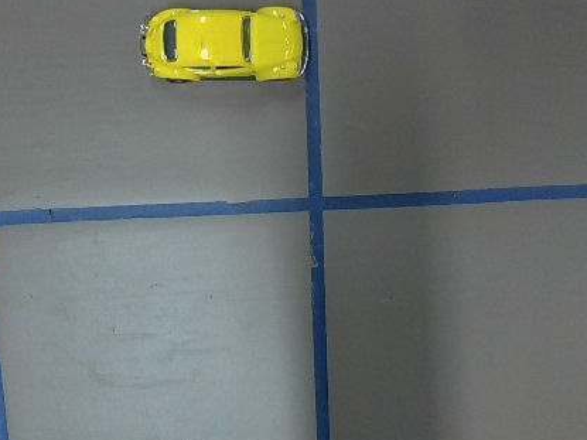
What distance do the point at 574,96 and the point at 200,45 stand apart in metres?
0.266

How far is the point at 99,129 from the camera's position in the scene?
459 mm

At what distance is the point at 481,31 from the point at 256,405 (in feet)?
1.033

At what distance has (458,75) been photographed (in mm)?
465

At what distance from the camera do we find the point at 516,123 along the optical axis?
470mm

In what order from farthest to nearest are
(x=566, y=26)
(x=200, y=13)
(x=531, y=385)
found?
(x=531, y=385)
(x=566, y=26)
(x=200, y=13)

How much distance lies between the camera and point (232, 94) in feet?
1.512

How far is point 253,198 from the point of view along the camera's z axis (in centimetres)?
46.9

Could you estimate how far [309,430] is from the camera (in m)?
0.491

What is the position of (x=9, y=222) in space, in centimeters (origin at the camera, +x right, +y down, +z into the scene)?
(-20.2, 0.2, 46.4)

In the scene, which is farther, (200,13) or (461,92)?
(461,92)

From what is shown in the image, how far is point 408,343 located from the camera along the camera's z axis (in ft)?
1.595

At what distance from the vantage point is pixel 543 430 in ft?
1.639

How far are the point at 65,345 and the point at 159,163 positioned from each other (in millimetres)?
151

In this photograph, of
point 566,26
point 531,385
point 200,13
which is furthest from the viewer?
point 531,385

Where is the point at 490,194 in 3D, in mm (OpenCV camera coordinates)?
(142, -18, 475)

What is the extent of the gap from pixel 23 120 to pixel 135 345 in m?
0.178

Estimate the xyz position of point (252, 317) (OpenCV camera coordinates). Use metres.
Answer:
(-0.030, 0.072, 0.479)

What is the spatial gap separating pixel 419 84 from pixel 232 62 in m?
0.132

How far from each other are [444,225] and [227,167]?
6.42 inches

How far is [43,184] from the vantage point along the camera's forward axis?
46.2cm

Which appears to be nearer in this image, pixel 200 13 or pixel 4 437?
pixel 200 13
